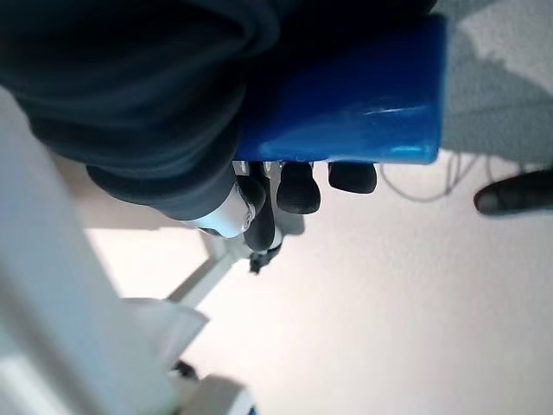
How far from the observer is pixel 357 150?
0.263ft

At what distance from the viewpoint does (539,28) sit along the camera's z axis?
0.357 meters

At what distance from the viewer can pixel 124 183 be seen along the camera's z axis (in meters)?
0.067

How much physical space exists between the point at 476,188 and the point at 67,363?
0.614m

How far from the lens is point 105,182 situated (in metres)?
0.068

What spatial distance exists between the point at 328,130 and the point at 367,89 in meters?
0.014

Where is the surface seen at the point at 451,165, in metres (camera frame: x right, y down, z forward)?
(0.337, -0.097, 0.490)

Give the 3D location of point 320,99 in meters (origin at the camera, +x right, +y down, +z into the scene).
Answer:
(0.016, -0.035, 0.079)

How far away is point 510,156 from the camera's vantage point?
448 millimetres

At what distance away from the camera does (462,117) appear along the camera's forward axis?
0.446 meters

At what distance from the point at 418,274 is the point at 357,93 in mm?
651

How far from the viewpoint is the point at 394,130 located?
0.241 ft

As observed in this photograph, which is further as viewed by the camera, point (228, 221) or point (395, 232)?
point (395, 232)

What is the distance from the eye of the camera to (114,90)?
45mm

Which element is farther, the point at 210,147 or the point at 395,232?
the point at 395,232

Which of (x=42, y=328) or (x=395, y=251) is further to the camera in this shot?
(x=395, y=251)

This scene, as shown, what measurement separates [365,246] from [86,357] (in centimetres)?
58.6

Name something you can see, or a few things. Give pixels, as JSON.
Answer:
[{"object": "blue crank handle", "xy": [346, 103]}]
